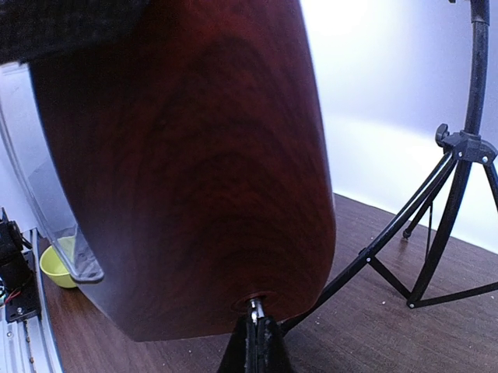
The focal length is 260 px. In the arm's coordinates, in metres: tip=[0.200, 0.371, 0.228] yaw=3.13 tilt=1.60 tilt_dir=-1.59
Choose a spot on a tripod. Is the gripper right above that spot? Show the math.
Tripod: at (464, 148)
Going straight down, the gripper lands at: (257, 326)
Gap right in the image ≈ 0.215 m
Gap up in the image ≈ 0.142 m
Image right, in the arm's axes = (cos(yaw), sin(yaw)) = (cos(3.13), sin(3.13)) = (-1.000, 0.012)
Image up, in the arm's axes = (-sin(yaw), cos(yaw)) = (-0.012, -1.000)
Move = gap right · image right + gap up · image up = 0.215 · (-1.000, 0.012) + 0.142 · (-0.012, -1.000) = (-0.217, -0.139) m
Goal = tip + move = (0.200, 0.371) + (-0.217, -0.139) = (-0.017, 0.232) m
Length of the move = √((-0.217)² + (-0.139)²) = 0.258 m
Lined up (within 0.02 m)? 0.258 ≥ 0.02, so no
